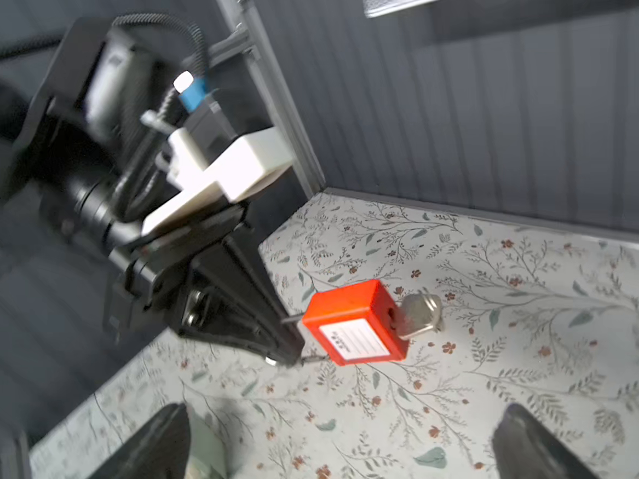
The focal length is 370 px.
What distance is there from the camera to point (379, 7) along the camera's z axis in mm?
421

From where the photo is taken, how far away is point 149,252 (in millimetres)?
203

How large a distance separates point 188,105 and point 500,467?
0.640ft

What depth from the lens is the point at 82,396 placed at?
741mm

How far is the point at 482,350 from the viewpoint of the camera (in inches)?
17.61

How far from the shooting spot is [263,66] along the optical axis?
0.82 m

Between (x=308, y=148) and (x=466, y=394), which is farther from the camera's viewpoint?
(x=308, y=148)

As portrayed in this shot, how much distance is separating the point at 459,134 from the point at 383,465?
471 millimetres

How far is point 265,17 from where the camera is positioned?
29.74 inches

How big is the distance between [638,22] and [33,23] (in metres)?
0.82

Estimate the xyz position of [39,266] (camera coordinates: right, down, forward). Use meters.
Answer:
(-0.468, 0.040, 0.658)

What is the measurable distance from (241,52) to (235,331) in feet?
2.37

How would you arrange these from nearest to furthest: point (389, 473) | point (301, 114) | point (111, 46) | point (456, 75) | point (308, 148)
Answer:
point (111, 46) < point (389, 473) < point (456, 75) < point (301, 114) < point (308, 148)

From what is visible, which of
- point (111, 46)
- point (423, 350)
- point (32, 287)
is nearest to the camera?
point (111, 46)

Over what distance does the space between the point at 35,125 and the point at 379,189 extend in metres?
0.69

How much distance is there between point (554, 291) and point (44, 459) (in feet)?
2.59

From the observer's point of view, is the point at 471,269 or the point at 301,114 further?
the point at 301,114

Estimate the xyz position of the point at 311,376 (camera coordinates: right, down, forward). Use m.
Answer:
(-0.009, 0.176, 0.528)

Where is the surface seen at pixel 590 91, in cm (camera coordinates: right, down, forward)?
(34.1, -17.5, 42.8)

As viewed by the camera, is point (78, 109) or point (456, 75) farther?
point (456, 75)

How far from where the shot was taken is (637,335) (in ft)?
1.26

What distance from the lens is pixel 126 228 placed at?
0.747ft

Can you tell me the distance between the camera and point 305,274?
70.7 centimetres
